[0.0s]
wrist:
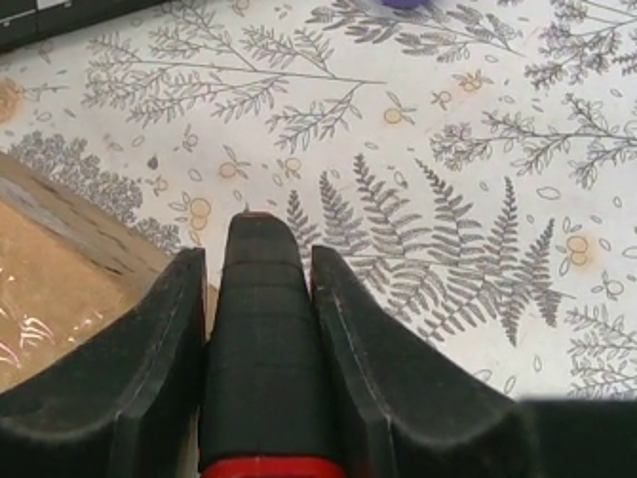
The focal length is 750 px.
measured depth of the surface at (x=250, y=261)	14.5 centimeters
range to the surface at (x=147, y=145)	39.1 centimeters
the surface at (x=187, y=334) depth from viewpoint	10.4 centimeters
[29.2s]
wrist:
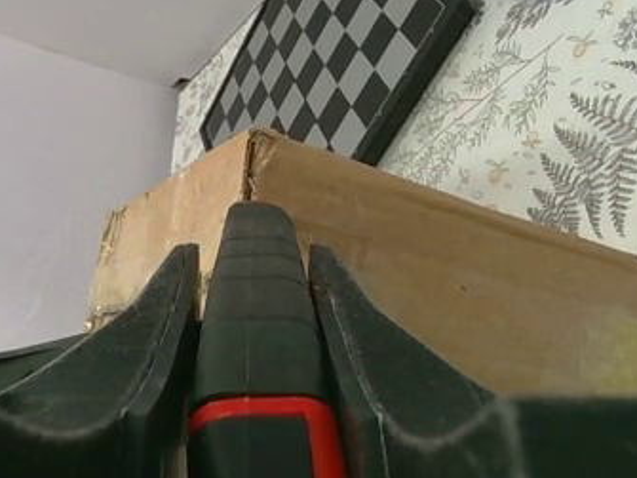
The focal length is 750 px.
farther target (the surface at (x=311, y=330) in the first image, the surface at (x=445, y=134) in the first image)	the surface at (x=445, y=134) in the first image
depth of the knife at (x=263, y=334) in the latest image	10.0 centimeters
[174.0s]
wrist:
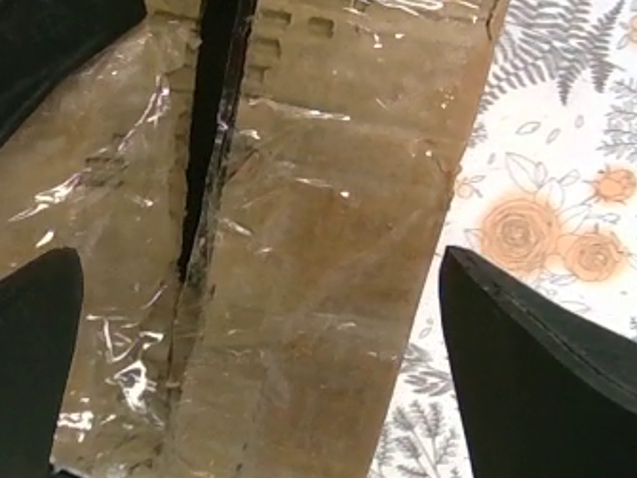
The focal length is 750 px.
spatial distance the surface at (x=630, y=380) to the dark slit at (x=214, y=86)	12.1 centimeters
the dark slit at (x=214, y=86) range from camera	17.9 centimeters
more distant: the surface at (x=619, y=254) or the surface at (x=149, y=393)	the surface at (x=619, y=254)
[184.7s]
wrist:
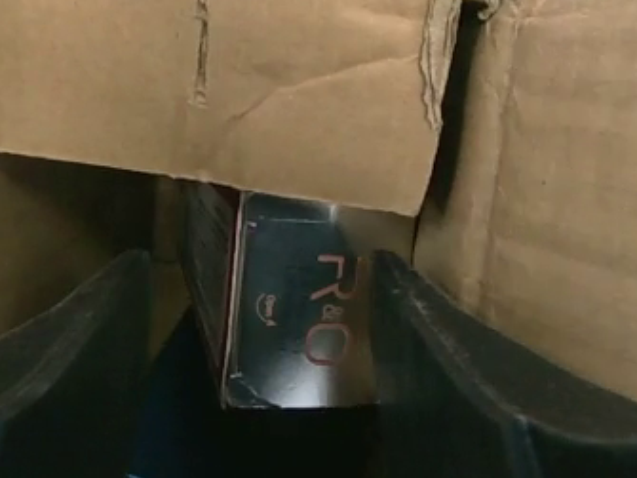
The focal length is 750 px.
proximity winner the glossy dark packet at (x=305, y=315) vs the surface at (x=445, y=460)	the surface at (x=445, y=460)
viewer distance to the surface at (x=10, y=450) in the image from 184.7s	6.6 centimeters
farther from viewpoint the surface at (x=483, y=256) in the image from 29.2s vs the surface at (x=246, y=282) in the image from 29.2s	the surface at (x=483, y=256) in the image from 29.2s
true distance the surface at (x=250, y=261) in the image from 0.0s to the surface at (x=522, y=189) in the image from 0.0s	24.2 centimeters
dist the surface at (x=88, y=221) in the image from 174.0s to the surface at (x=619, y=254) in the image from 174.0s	31.8 centimeters
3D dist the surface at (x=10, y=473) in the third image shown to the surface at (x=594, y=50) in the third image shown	35.8 centimeters
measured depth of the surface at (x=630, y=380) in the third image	8.9 centimeters
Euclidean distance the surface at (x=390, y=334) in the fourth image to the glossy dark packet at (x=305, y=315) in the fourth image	2.9 centimeters
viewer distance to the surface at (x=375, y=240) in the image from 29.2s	26.4 centimeters
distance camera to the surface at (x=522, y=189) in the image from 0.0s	35.9 centimeters
